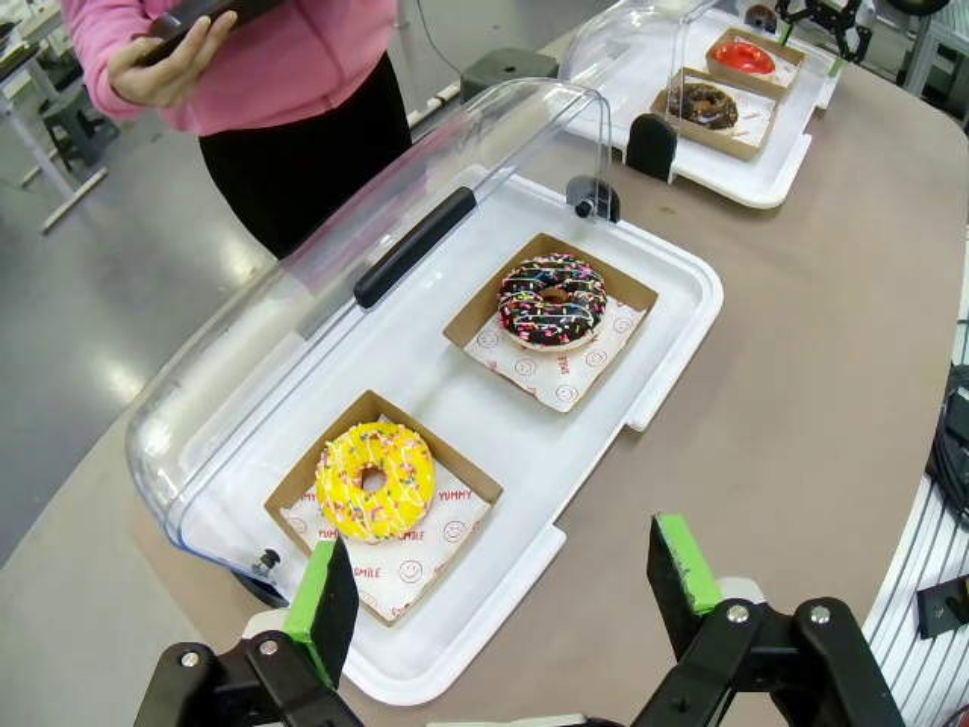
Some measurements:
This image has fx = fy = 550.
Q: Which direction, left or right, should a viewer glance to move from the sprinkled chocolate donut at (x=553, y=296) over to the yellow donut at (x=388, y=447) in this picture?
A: left
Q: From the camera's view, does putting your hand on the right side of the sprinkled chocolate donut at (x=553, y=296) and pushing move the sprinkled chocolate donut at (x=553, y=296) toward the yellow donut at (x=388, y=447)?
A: yes
